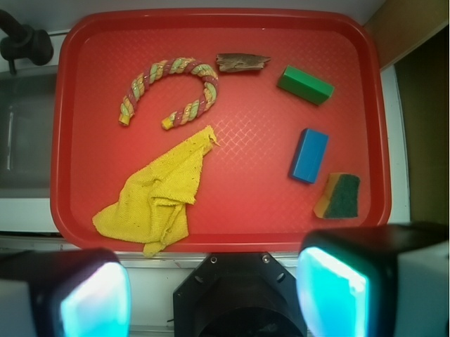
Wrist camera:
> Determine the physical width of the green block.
1.1 inches
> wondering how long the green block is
2.5 inches
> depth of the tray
11.1 inches
